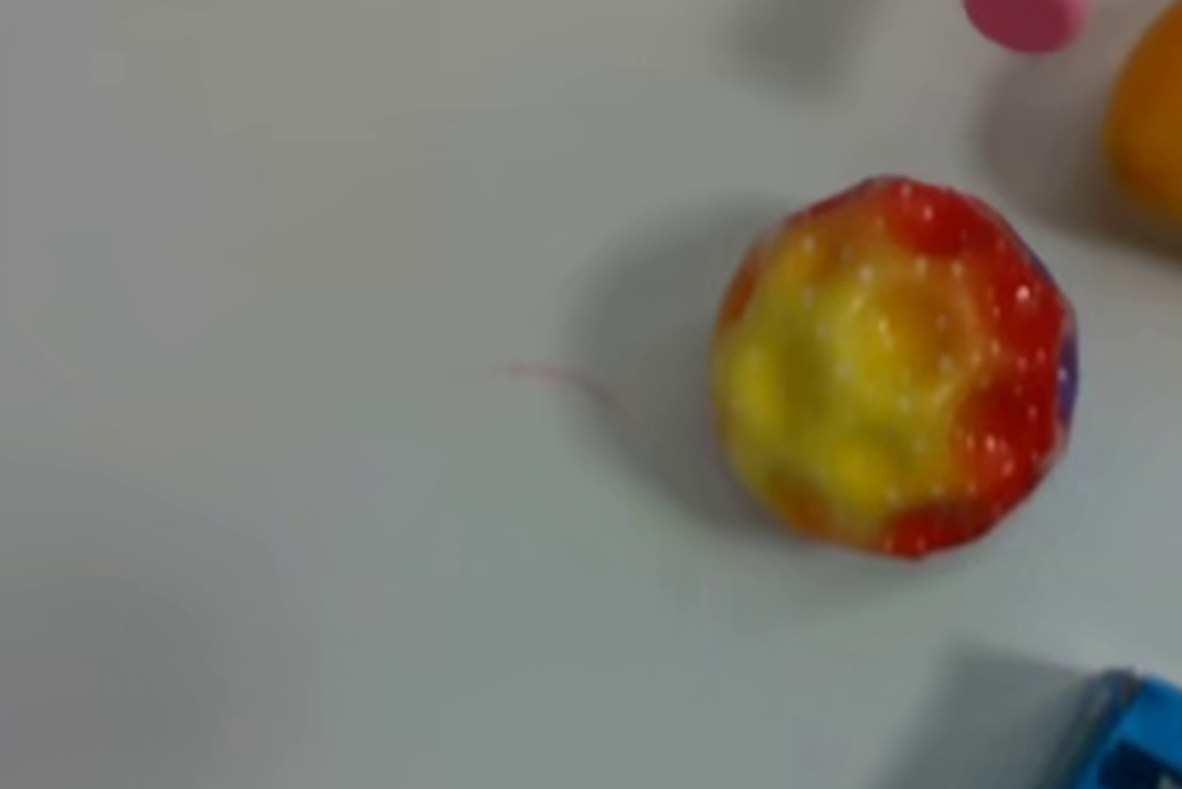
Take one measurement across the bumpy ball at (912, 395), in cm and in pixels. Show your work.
Actual size ≈ 5.9 cm
Edge pixels: (770, 235), (1011, 507)
Size in the image = √((1011 - 770)² + (507 - 235)²) = 363 px
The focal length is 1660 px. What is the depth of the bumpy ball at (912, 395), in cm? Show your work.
Distance = focal length × actual size / size in the image = 1660 × 5.9 / 363 = 27.0 cm
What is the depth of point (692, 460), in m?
0.304
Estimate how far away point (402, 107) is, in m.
0.320
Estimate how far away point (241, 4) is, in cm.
32.6
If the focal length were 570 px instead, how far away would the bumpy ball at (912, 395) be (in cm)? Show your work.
Distance = focal length × actual size / size in the image = 570 × 5.9 / 363 = 9.3 cm
